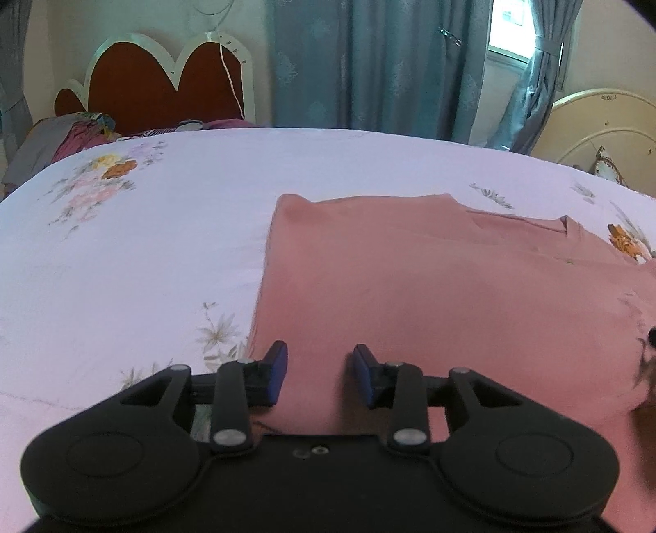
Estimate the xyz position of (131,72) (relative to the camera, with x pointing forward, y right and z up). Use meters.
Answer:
(1.055, -0.964, 1.043)

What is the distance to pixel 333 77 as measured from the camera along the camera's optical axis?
1041 mm

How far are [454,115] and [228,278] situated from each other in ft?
4.082

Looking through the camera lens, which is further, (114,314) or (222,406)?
(114,314)

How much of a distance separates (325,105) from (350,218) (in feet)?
3.597

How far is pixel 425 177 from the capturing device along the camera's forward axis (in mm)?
346

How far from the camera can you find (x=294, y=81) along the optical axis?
1075 mm

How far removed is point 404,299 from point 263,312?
90 mm

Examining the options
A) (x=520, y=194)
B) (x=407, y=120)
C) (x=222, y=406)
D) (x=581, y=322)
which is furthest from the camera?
(x=407, y=120)

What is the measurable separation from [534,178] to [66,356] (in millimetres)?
597

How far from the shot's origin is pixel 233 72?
108.8 centimetres

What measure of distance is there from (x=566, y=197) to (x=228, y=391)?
495 mm

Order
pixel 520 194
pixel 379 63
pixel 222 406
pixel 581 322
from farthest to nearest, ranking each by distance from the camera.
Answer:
1. pixel 379 63
2. pixel 520 194
3. pixel 581 322
4. pixel 222 406

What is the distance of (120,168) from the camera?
1.253 feet

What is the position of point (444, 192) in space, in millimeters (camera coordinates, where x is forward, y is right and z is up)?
(323, 141, 98)

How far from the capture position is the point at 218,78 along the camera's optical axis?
1106 mm

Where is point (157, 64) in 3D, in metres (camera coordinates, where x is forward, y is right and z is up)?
(1.046, -0.793, 1.035)

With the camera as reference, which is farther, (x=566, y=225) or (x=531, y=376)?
(x=566, y=225)

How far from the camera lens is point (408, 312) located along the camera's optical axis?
0.185 meters

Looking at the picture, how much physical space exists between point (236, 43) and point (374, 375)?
1.434 metres

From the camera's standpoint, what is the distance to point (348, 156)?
38.3 cm

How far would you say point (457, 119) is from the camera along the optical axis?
3.448 feet
